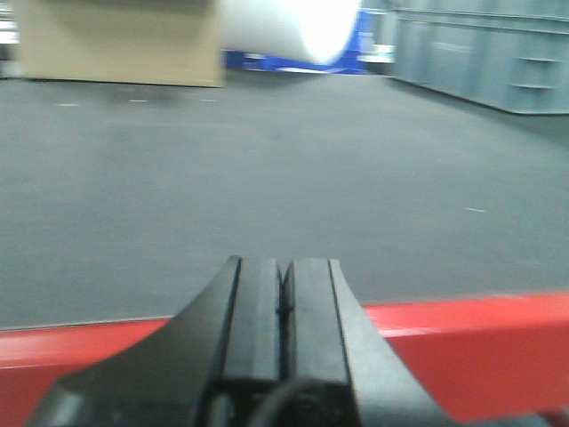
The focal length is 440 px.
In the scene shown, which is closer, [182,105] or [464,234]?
[464,234]

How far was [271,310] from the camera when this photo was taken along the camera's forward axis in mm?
88

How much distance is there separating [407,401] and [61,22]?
107.8cm

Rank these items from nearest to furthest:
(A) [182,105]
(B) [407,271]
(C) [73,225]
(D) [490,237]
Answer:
(B) [407,271]
(C) [73,225]
(D) [490,237]
(A) [182,105]

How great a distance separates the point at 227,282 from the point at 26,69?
1.091 meters

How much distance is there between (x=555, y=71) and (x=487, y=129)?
288 millimetres

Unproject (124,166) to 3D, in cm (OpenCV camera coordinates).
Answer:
(-19.3, -3.5, 56.6)

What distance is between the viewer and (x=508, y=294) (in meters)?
0.358

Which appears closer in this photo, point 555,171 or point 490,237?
point 490,237

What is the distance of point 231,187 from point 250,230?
0.363ft

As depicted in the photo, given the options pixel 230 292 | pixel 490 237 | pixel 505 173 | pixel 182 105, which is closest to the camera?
pixel 230 292

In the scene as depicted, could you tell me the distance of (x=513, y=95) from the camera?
3.350 ft

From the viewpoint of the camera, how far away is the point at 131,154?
0.611m

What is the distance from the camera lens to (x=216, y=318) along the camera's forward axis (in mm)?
82

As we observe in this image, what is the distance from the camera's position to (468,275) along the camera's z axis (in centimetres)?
38.2

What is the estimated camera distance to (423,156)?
2.301ft

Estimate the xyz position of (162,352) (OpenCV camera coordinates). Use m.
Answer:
(-0.018, 0.025, 0.070)

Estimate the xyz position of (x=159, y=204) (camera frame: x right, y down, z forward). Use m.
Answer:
(-0.124, 0.011, 0.474)

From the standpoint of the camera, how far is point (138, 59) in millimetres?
1029

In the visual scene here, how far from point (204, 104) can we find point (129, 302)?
0.669 metres

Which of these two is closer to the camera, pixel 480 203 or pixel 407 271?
pixel 407 271

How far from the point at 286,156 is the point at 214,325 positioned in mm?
579

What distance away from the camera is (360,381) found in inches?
2.61
